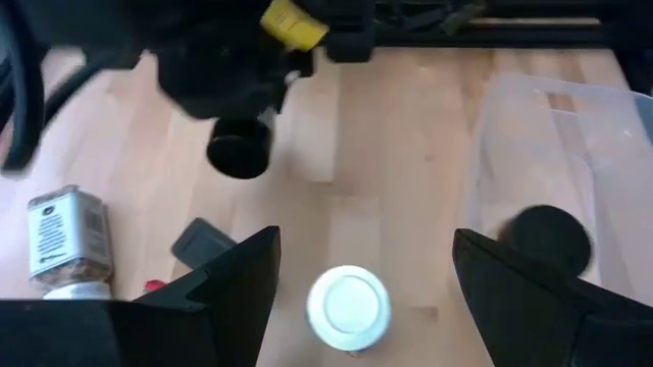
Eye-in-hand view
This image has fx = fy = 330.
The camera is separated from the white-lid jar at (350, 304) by 7.1 inches.
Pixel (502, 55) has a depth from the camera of 15.5 inches.
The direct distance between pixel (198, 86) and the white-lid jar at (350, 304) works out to 5.5 inches.
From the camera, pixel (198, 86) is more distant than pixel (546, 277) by 3.9 inches.
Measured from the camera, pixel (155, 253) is 12.1 inches away.
